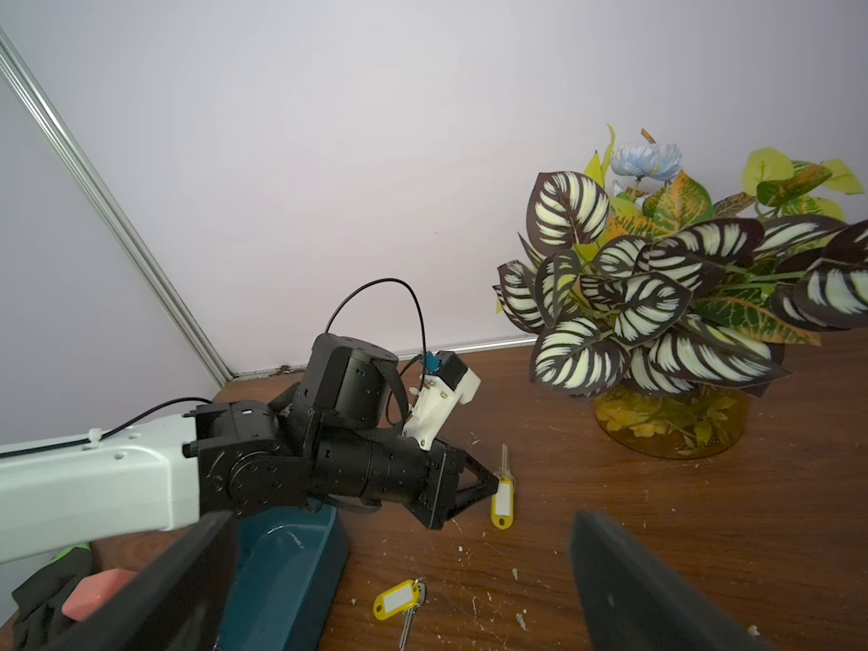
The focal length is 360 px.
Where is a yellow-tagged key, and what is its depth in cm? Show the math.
Position in the image: (507, 486)
Opposite edges: (502, 528), (504, 444)
Apparent size = √((504 − 502)² + (528 − 444)²) = 84 px
Actual size ≈ 9.6 cm
Distance = focal length × actual size ÷ apparent size = 360 × 9.6 ÷ 84 = 41.1 cm
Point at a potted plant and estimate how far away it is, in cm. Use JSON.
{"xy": [662, 292], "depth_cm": 21.4}
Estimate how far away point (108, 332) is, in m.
0.734
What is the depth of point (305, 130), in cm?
57.8
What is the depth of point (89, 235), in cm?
71.9
